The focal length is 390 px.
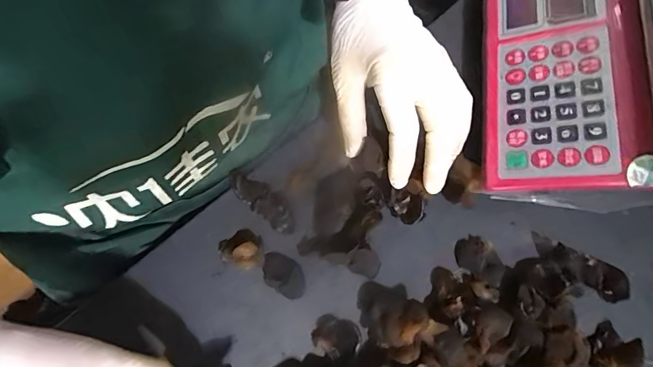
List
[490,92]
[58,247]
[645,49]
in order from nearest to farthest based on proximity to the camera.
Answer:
[645,49] → [490,92] → [58,247]

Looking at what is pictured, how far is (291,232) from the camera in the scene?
31.8cm

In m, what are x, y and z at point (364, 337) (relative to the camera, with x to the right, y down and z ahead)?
(0.029, 0.118, 0.296)

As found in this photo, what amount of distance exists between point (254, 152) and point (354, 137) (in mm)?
81

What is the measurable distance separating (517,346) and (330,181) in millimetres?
179

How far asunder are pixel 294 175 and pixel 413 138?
0.352 feet

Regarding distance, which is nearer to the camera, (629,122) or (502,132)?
(629,122)

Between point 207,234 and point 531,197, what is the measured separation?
25.4 cm

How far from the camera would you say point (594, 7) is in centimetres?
29.4

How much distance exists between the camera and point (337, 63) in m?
0.28

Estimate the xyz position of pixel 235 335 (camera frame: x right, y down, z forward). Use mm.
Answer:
(-69, 116, 300)

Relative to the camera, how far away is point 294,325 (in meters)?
0.30

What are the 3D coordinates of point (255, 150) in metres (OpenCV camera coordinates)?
(-0.055, -0.026, 0.312)

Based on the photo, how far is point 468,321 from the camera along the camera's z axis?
0.28 m

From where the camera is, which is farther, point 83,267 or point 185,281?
point 83,267

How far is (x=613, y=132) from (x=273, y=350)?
28.9cm

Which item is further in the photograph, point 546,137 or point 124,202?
point 546,137

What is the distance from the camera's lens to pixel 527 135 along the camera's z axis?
0.29 meters

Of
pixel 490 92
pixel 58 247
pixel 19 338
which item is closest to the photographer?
pixel 19 338

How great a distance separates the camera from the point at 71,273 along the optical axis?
384mm

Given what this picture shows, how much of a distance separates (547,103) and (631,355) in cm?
19.0

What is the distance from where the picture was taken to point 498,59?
31.8 centimetres

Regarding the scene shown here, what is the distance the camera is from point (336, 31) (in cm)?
27.5
